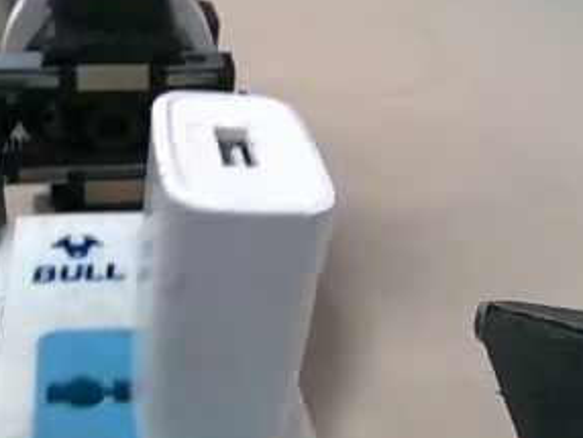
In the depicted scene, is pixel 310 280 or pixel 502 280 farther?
pixel 502 280

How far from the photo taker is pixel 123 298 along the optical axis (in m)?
0.151

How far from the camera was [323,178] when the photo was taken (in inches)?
4.24

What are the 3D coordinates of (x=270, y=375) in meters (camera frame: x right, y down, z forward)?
(-0.003, 0.022, 0.112)

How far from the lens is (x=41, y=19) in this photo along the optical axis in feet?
0.676

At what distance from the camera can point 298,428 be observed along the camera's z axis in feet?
0.438

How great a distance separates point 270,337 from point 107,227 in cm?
7.0

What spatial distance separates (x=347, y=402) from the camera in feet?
0.639

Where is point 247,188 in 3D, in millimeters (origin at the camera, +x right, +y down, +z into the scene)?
(-6, -4, 104)

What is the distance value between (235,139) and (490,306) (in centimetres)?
4.2

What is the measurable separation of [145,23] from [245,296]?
117mm

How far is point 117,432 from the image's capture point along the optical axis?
12.4 centimetres

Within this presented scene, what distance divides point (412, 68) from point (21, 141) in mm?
268

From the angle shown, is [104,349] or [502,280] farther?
[502,280]

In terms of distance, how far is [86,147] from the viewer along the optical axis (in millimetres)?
204

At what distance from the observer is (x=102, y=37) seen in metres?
0.195

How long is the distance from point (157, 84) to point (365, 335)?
86mm

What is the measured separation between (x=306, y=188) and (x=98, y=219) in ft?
0.254

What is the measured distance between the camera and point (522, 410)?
9.9 centimetres

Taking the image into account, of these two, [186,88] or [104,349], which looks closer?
[104,349]

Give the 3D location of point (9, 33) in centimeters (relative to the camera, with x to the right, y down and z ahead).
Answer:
(-7.7, -5.1, 21.2)
